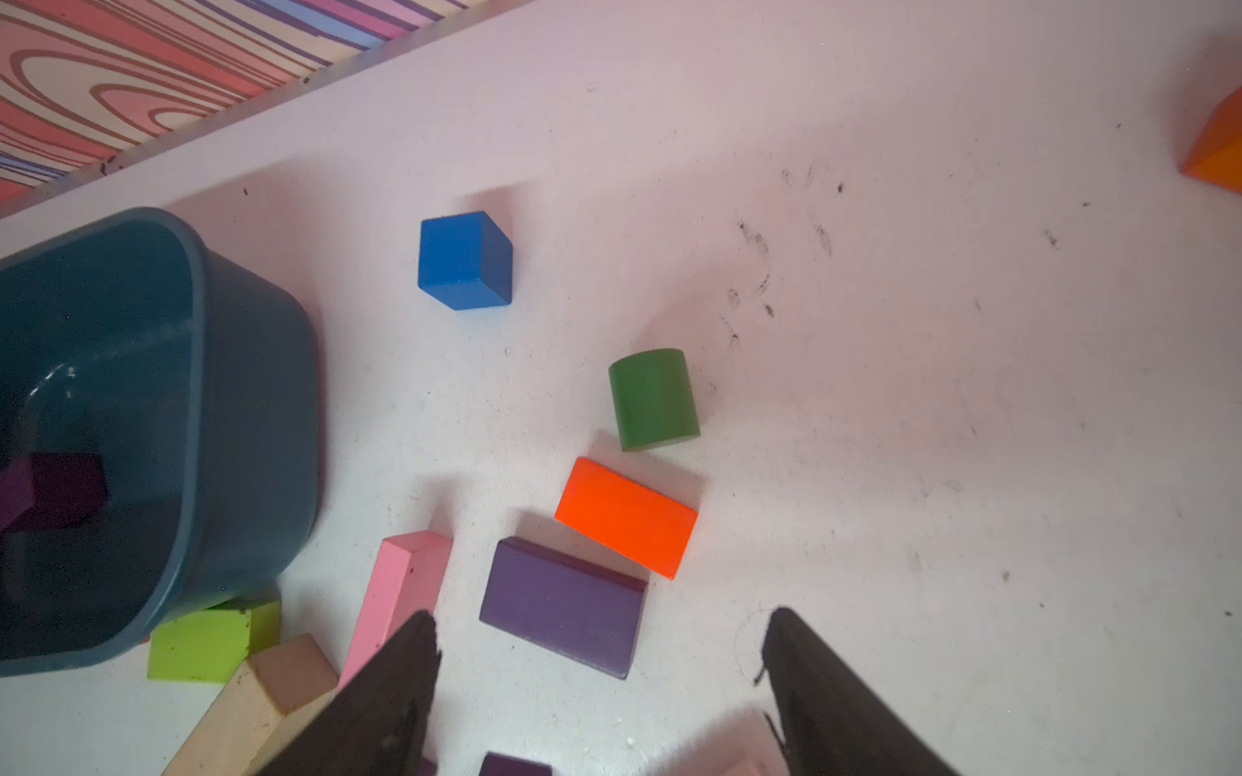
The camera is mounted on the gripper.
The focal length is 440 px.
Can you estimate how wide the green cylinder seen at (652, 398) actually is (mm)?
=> Approx. 29 mm
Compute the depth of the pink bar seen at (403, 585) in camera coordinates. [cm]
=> Approx. 17.0 cm
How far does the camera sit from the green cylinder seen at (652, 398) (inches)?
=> Approx. 6.1 in
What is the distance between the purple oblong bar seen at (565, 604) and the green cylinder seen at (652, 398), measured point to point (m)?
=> Approx. 0.081 m
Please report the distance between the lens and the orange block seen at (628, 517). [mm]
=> Approx. 166 mm
